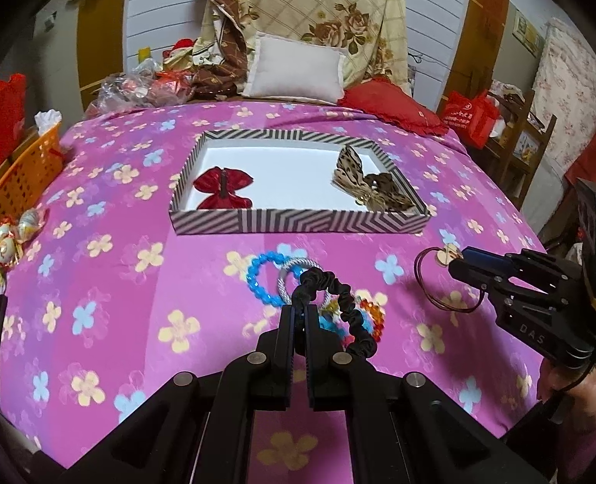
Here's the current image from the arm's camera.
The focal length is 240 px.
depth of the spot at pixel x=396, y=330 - 0.21 m
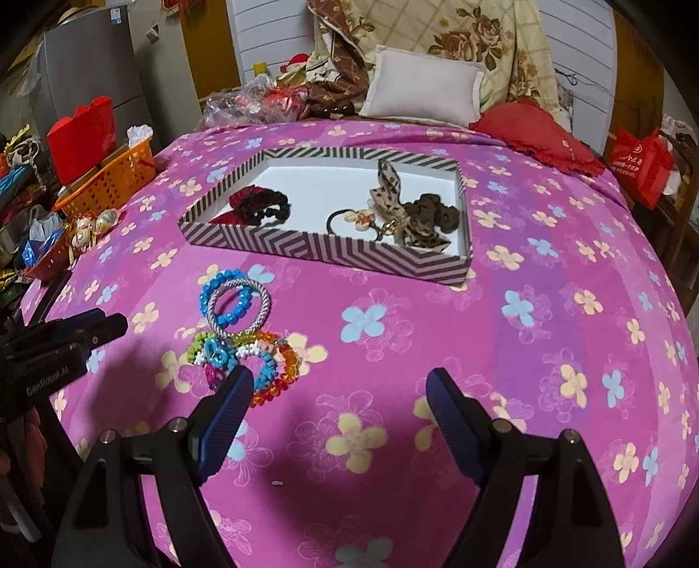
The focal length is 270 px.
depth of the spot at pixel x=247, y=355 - 0.20 m
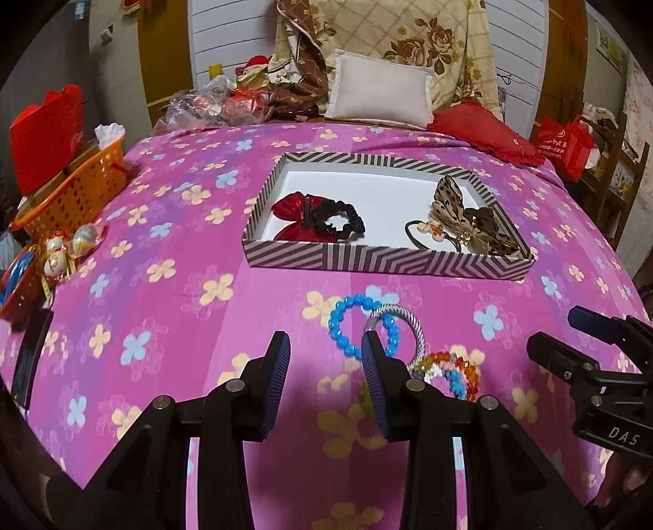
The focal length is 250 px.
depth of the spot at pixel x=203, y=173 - 0.42 m
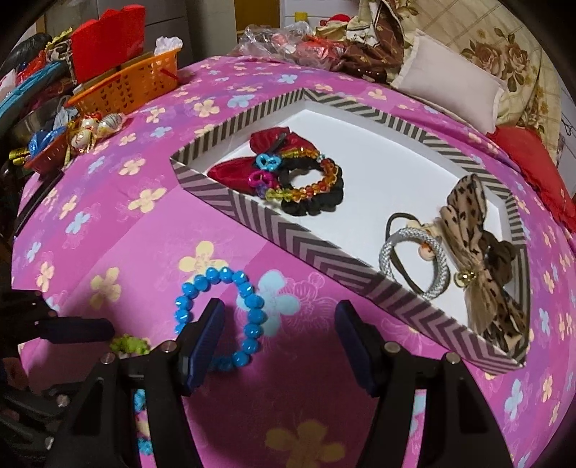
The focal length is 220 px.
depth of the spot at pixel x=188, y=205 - 0.18 m
